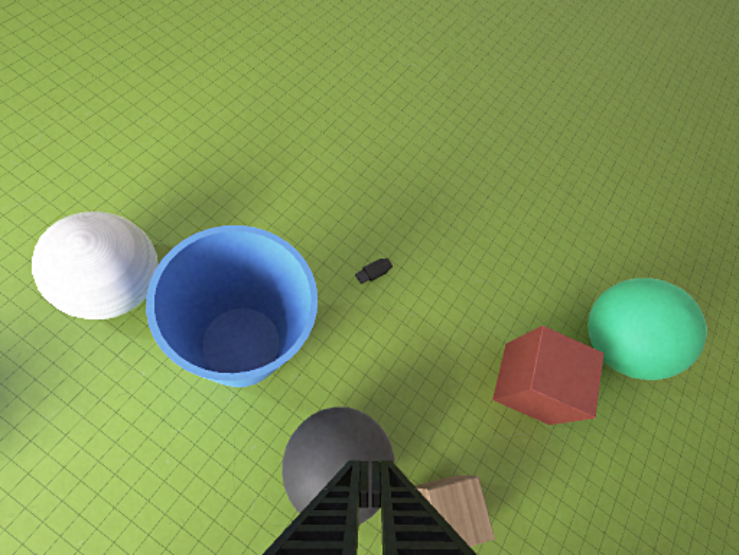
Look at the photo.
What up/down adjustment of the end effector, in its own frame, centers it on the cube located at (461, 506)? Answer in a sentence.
Nudge it 68 mm down.

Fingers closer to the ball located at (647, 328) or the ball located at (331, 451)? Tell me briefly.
Looks like the ball located at (331, 451).

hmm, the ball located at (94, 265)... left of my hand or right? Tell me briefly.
Left, I think.

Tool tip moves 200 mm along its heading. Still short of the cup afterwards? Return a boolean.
False

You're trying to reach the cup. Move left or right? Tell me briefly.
Hmm, left.

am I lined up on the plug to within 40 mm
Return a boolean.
False

